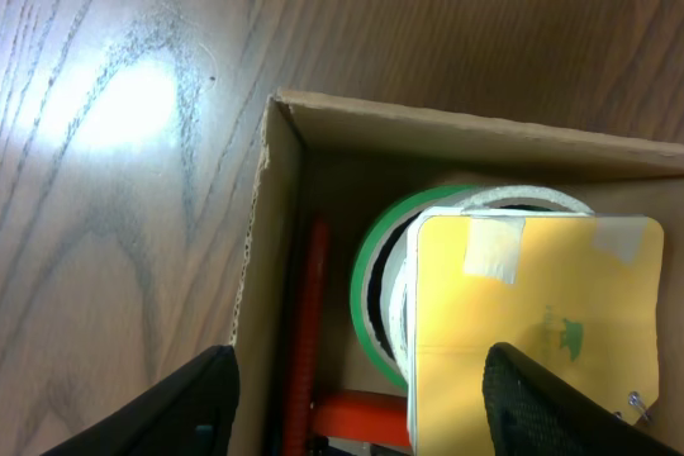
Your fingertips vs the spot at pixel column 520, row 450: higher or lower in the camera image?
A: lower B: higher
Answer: B
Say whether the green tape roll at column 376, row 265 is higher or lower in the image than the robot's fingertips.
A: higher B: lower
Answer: A
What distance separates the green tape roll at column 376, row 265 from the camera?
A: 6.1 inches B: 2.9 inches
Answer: A
